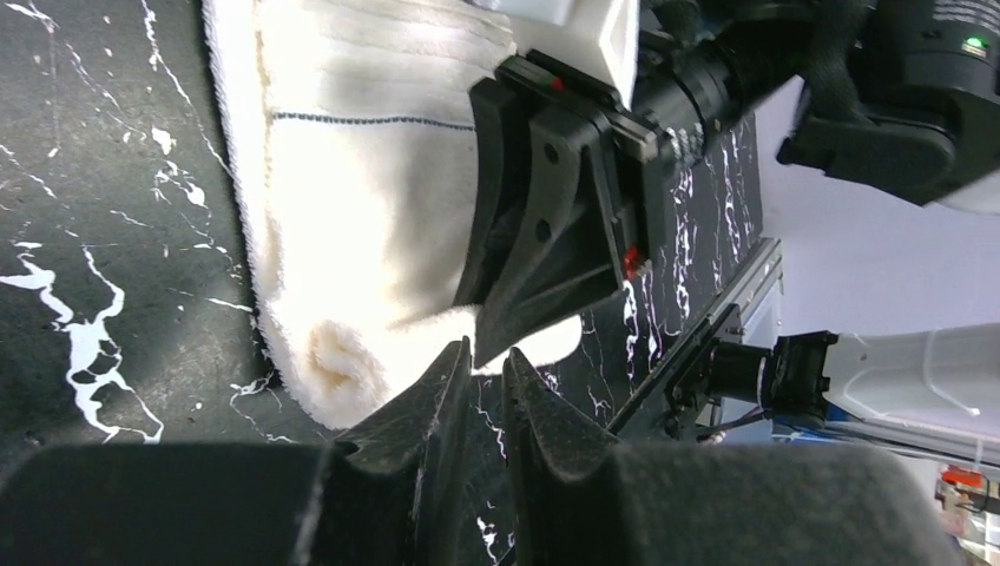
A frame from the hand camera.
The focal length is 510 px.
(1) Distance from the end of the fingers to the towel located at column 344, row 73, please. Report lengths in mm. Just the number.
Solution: 137
